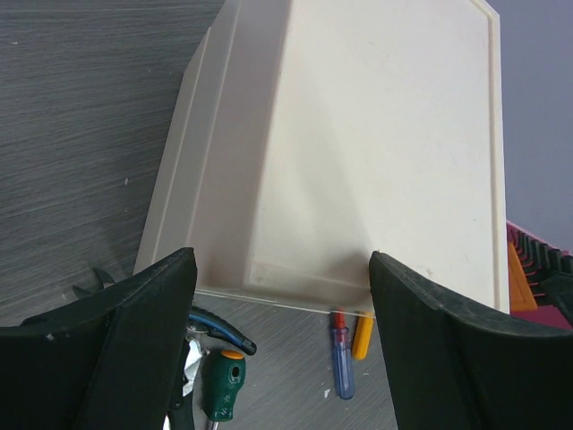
how about the spot at pixel 133,280, is it farther than 5 centimeters from the camera
Answer:
yep
What is the depth value of the spot at pixel 113,339? Tell me briefly.
Answer:
Estimated at 7.8 centimeters.
between the spot at pixel 161,354 and the spot at pixel 295,171 which is further from camera
Answer in a sentence.
Answer:
My answer is the spot at pixel 295,171.
